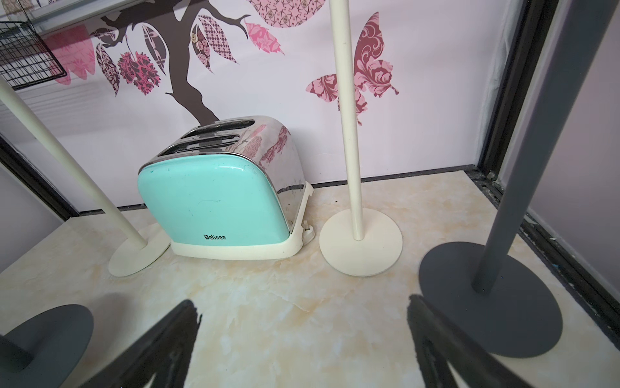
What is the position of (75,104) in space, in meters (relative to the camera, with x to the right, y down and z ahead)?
(-0.544, -0.182, 0.520)

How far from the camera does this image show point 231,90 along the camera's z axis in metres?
0.477

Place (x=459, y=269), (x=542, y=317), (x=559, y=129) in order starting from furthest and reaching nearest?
1. (x=459, y=269)
2. (x=542, y=317)
3. (x=559, y=129)

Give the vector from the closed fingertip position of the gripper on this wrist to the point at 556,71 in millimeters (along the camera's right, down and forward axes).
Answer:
(175, -124, 54)

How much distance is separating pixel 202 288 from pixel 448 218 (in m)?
0.438

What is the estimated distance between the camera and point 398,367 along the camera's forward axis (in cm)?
23.9

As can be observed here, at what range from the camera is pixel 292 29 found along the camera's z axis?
40.6cm

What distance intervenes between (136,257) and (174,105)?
1.064 feet

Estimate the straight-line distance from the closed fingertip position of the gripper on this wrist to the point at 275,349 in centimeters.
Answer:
23.7

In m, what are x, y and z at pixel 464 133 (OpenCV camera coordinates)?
(0.351, -0.107, 0.470)

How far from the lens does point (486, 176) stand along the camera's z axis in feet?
1.525

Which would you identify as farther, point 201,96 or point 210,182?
point 201,96

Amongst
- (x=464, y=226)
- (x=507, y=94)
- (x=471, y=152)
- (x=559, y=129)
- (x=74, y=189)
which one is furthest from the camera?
(x=74, y=189)

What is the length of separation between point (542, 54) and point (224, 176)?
20.77 inches

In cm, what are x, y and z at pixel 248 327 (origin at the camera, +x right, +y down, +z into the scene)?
(-7.6, 18.6, 30.7)

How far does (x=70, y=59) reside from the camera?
465 millimetres

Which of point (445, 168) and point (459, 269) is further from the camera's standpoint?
point (445, 168)

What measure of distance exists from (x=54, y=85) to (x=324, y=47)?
2.035 feet

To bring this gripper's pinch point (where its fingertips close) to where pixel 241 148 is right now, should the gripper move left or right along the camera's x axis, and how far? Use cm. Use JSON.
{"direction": "left", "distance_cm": 8.6}

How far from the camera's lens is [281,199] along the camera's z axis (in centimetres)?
33.5

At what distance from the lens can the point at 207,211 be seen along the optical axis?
34.2 cm

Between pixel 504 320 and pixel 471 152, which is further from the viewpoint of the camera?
pixel 471 152

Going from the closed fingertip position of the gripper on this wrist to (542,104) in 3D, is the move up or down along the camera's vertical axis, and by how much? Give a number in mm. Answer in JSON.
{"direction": "up", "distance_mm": 107}

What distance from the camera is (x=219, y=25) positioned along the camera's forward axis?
41.3 cm

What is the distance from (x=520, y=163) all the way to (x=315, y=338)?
27.8 cm

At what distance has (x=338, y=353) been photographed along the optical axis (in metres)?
0.261

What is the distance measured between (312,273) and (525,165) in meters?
0.281
